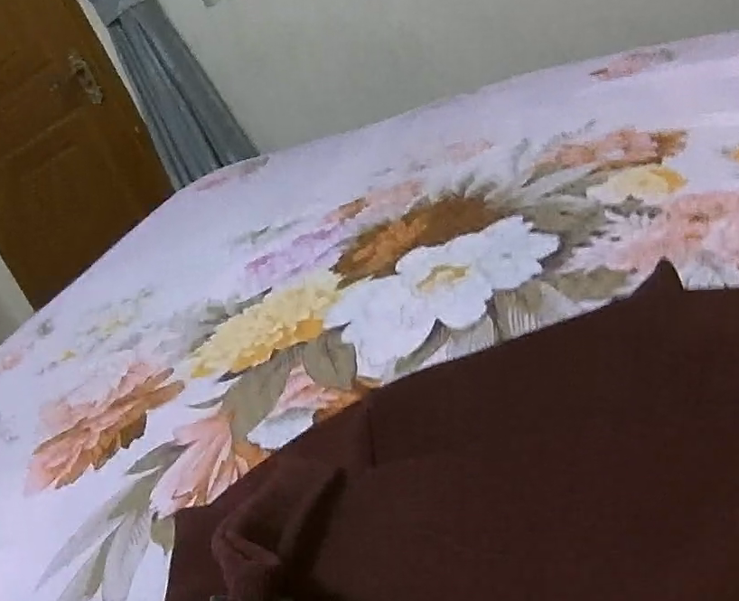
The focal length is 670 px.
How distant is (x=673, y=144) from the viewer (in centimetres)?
44.4

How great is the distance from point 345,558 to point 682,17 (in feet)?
5.518

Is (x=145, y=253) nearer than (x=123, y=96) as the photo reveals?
Yes

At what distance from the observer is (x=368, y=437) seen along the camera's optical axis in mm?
242

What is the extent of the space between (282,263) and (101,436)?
0.223 metres

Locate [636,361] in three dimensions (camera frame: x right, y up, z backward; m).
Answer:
(0.094, -0.017, -0.223)

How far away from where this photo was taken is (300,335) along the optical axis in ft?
1.239

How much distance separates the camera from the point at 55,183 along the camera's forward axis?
80.89 inches

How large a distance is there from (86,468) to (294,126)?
157.4cm

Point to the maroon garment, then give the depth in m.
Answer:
(657, 514), 0.151 m

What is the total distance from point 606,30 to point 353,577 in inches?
64.79

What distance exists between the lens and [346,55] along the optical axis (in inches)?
66.75

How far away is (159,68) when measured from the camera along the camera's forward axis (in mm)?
1649

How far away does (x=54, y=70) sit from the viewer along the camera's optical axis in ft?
6.102

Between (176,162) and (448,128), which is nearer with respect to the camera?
(448,128)

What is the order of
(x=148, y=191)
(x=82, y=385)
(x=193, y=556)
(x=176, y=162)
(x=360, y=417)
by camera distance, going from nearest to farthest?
(x=193, y=556)
(x=360, y=417)
(x=82, y=385)
(x=176, y=162)
(x=148, y=191)

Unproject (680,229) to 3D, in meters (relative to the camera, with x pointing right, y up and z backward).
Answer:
(0.162, 0.044, -0.323)

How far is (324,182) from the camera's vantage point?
762mm
